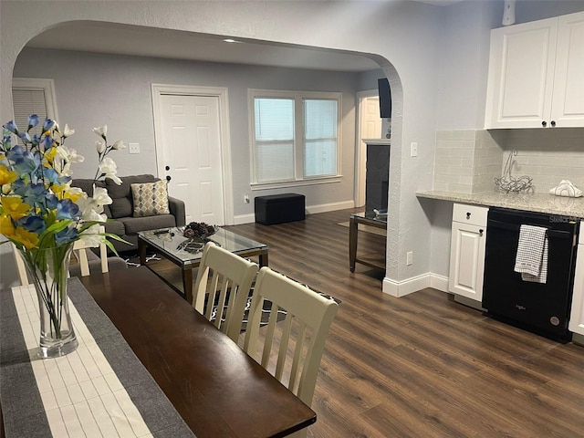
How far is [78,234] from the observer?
122 centimetres

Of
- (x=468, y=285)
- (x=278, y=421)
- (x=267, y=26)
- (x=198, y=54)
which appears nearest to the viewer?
(x=278, y=421)

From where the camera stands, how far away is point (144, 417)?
1032 mm

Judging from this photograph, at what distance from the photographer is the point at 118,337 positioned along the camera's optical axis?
4.71 ft

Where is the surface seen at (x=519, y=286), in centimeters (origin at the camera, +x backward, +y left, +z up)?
(-310, -160, -47)

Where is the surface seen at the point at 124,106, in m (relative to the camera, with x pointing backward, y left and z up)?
(-5.74, 2.19, 1.47)

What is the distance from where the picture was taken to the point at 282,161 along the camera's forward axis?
7344 mm

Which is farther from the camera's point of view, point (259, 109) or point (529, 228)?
point (259, 109)

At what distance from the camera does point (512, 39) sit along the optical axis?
3277 mm

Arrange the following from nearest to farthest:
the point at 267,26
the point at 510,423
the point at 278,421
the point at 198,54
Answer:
the point at 278,421 < the point at 510,423 < the point at 267,26 < the point at 198,54

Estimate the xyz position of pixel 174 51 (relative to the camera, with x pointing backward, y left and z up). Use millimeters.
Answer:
(-5363, 1432, 2045)

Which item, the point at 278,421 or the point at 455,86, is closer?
the point at 278,421

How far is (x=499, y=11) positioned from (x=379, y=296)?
249 centimetres

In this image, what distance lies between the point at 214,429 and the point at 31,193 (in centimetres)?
73

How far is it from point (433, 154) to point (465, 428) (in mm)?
2332

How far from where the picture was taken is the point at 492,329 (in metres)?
3.17

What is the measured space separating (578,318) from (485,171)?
1.33 metres

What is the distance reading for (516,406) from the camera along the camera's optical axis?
2.28m

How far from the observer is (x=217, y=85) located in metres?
6.39

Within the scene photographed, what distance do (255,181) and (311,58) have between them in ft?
6.79

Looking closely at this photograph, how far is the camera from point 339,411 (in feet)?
7.35

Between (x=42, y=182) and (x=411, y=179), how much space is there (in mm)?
3076

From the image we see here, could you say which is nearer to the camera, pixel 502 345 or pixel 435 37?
pixel 502 345
